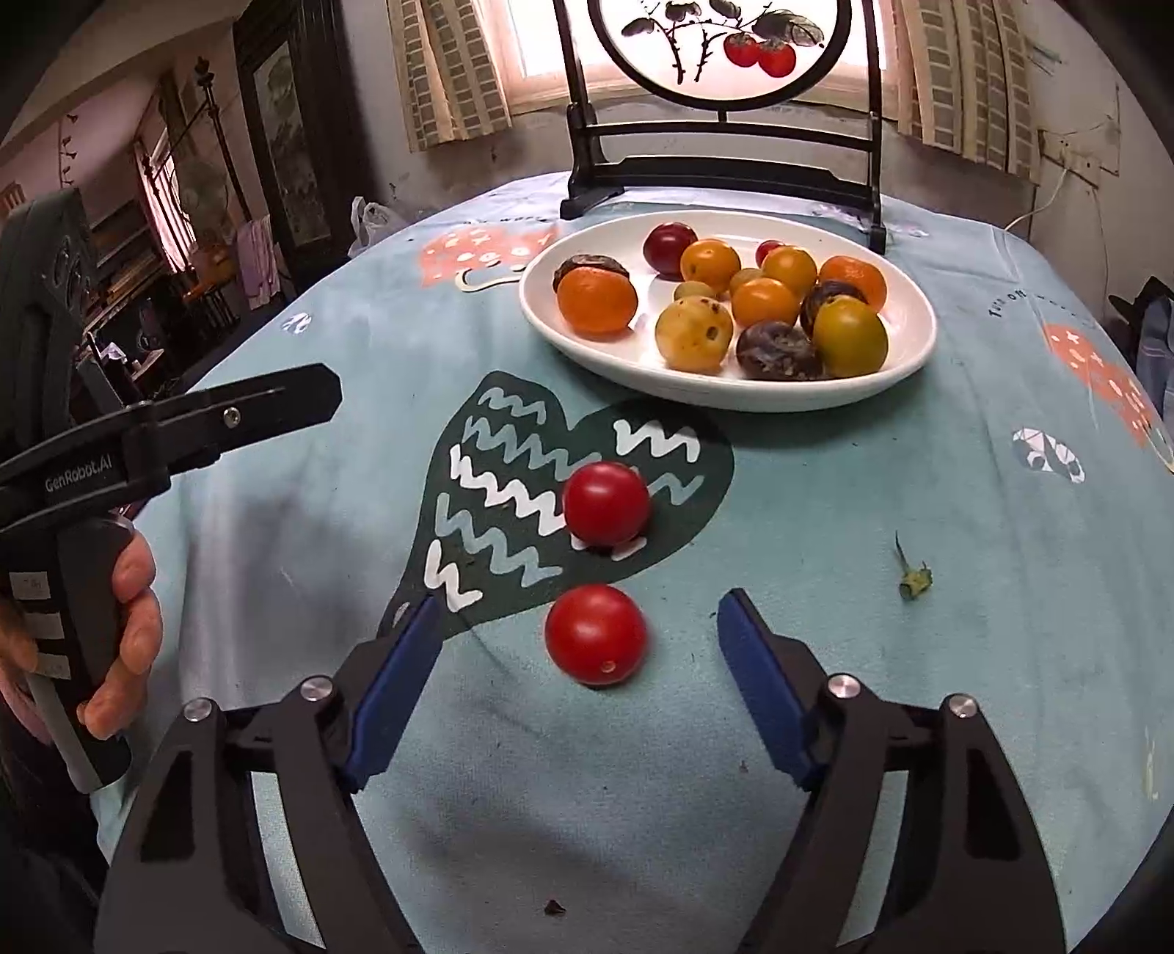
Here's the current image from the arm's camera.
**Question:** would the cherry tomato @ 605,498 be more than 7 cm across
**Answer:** No

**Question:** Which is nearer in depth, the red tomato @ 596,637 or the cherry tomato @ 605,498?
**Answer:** The red tomato

